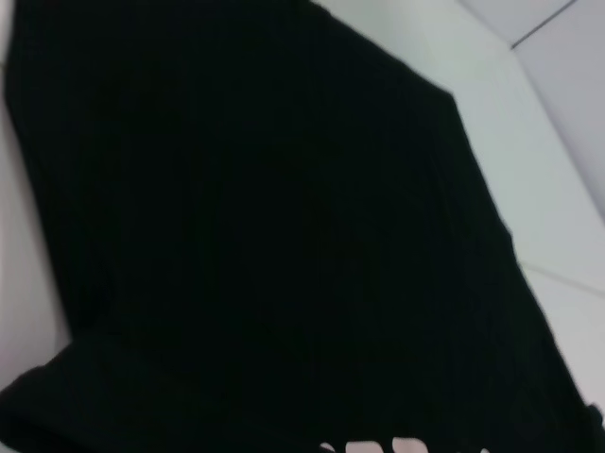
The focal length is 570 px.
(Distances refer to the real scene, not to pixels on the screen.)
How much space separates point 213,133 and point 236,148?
18 mm

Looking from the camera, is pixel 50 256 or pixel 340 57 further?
pixel 340 57

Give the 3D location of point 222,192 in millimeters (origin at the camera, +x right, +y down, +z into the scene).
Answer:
(-44, -22, 348)

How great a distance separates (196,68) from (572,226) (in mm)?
595

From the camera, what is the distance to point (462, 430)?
38.5 cm

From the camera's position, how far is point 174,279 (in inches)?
11.43

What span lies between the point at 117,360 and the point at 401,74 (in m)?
0.503

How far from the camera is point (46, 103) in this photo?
29.5 cm

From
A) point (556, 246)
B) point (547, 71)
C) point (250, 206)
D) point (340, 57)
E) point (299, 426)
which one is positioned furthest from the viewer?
point (547, 71)

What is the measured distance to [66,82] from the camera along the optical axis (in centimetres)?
31.1

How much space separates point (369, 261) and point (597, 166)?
0.659m

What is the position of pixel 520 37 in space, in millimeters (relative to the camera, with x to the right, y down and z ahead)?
(402, -346, 1043)

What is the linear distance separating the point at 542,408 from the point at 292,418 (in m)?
0.267

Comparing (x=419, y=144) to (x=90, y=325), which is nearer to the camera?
(x=90, y=325)

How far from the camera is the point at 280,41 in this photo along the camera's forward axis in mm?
495

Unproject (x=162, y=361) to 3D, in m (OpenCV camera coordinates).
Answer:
(-0.060, 0.060, 0.261)

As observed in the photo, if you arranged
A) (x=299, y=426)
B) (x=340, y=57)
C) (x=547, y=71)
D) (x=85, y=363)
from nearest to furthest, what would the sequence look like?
(x=85, y=363)
(x=299, y=426)
(x=340, y=57)
(x=547, y=71)

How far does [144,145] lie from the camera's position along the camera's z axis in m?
0.325

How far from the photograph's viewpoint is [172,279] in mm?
289

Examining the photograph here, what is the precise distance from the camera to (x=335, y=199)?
0.427 m

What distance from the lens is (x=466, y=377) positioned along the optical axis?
420mm

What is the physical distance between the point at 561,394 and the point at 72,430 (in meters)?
0.421

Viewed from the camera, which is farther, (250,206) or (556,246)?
(556,246)
